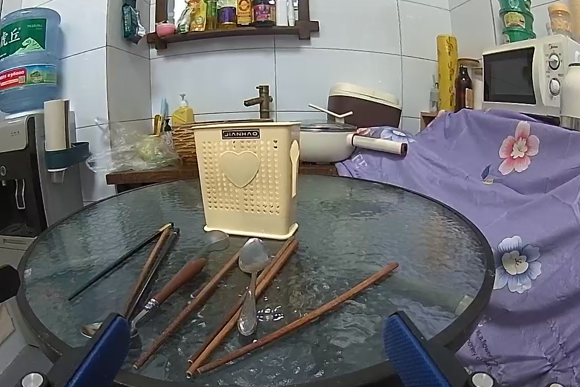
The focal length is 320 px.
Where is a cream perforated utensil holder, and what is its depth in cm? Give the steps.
Pixel: (248, 161)
Opposite edges: (199, 178), (297, 180)
Apparent span = √((297 − 199)² + (180 − 178)²) = 98 px
Actual span ≈ 13.6 cm
Depth = focal length × actual span / apparent span = 320 × 13.6 / 98 = 44.4 cm
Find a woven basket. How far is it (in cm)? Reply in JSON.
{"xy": [182, 133], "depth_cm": 102.3}
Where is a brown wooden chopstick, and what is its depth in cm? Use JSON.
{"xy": [387, 270], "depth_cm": 32.1}
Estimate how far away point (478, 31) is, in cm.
89.1
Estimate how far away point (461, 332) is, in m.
0.22
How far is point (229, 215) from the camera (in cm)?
44.6
